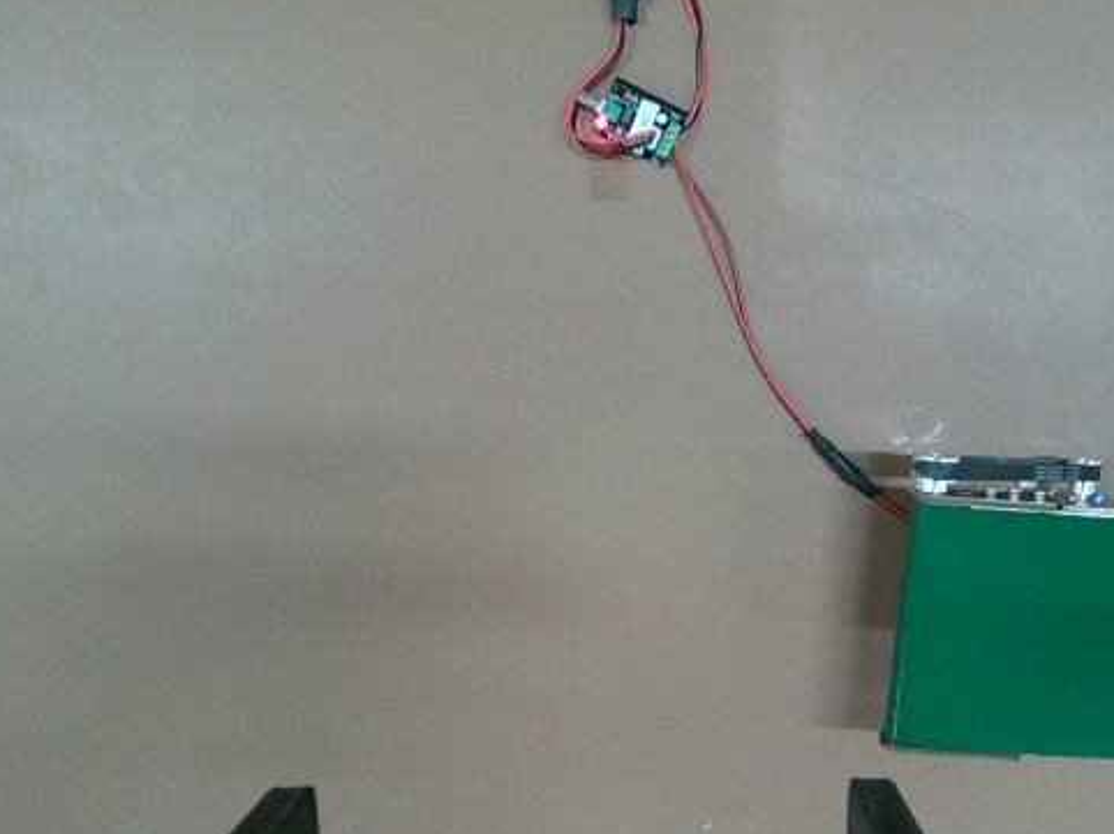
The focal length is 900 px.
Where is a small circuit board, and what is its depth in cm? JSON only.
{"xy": [629, 109], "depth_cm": 53.2}
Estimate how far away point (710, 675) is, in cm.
59.9
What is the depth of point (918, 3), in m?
0.53
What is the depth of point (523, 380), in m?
0.57
